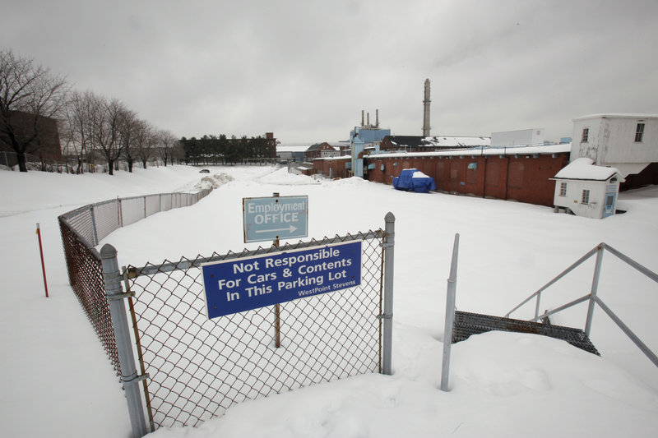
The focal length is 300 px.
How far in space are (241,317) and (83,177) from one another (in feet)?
101

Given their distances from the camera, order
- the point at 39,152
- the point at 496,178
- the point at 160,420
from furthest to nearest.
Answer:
the point at 39,152 → the point at 496,178 → the point at 160,420

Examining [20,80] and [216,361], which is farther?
[20,80]

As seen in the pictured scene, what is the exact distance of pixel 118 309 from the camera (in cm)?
191

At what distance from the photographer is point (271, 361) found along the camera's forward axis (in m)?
3.27

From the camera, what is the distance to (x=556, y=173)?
1727 centimetres

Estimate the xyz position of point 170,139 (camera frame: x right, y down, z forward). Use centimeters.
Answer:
(-4161, -2097, 7950)

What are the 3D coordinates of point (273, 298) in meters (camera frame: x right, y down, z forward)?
(-0.44, 0.64, 2.41)

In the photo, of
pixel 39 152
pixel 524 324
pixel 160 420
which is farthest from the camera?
pixel 39 152

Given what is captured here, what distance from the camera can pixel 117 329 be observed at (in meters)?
1.92

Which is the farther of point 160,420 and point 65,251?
point 65,251

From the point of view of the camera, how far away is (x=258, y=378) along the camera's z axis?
3012 mm

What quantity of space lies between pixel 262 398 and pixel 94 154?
1805 inches

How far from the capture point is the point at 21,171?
2244 centimetres

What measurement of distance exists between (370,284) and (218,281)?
5.37 metres

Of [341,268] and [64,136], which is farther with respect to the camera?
[64,136]

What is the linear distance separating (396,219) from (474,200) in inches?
388

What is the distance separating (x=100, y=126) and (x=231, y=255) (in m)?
41.5

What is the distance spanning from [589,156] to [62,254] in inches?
871

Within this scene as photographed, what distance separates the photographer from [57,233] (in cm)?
968

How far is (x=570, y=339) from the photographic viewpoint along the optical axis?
3545 mm

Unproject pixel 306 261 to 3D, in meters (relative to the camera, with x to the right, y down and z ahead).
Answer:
(-0.19, 0.35, 2.48)

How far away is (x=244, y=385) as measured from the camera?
290 centimetres
